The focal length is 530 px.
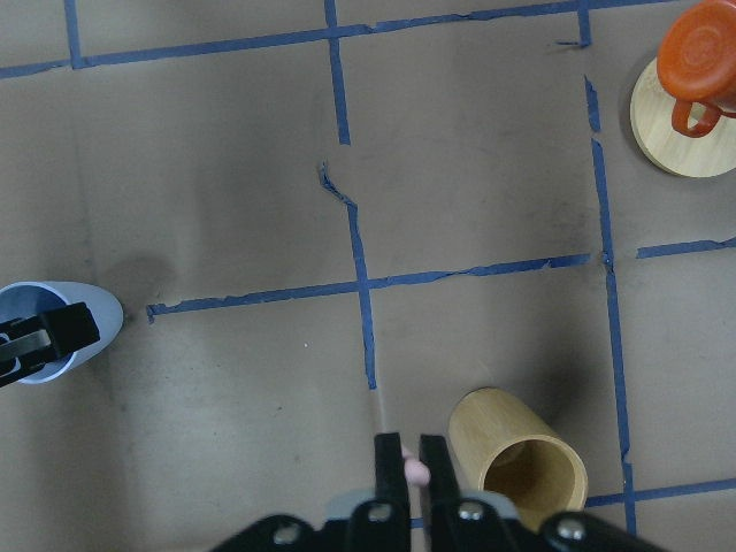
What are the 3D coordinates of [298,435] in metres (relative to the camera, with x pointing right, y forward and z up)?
(-0.074, 0.514, -0.158)

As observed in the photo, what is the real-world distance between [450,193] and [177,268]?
268 mm

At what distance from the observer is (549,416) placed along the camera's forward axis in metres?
0.516

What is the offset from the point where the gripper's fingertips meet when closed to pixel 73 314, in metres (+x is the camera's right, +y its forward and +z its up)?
(-0.213, 0.195, 0.032)

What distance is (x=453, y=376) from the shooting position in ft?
1.682

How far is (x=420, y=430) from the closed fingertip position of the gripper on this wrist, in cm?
36.9

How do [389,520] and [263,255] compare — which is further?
[263,255]

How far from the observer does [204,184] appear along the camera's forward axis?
500 mm

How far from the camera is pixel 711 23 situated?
35.0cm

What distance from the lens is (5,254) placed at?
0.502 metres

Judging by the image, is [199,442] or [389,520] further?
[199,442]

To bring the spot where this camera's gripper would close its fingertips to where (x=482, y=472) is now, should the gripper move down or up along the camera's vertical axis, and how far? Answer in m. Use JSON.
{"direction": "down", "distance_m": 0.087}

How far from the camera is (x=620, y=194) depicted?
505 mm

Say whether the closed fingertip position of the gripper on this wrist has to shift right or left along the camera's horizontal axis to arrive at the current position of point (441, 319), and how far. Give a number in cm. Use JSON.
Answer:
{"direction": "right", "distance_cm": 5.3}

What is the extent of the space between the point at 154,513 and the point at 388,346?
0.281 meters

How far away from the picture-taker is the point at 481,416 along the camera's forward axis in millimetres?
450

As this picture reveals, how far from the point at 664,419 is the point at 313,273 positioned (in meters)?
0.370

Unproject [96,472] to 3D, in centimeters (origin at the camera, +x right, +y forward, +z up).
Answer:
(-27.1, 51.5, -19.4)

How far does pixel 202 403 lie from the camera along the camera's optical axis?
0.512 m

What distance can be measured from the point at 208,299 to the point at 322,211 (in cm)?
13.8

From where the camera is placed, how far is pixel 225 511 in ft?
1.699

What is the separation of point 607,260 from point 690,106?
16.9 cm

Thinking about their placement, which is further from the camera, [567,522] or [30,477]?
[30,477]

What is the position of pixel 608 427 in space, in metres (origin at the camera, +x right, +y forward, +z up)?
(0.228, 0.517, -0.151)

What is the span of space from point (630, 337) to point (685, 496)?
0.556ft
